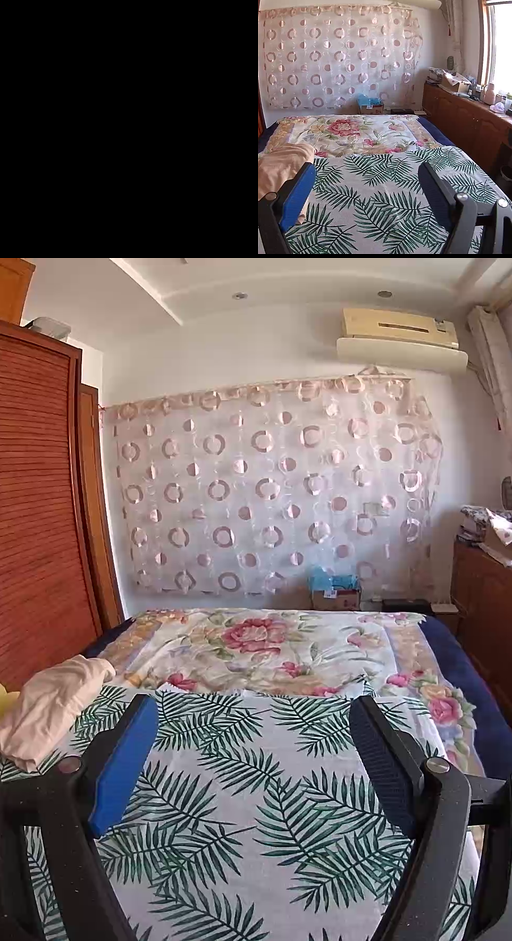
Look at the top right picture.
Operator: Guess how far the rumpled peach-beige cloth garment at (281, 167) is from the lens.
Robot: 34.7 cm
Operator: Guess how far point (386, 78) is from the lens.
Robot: 212.4 cm
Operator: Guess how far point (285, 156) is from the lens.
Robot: 38.6 cm
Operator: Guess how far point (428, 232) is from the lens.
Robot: 26.6 cm
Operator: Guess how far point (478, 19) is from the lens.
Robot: 143.4 cm
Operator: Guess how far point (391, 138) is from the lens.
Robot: 119.0 cm
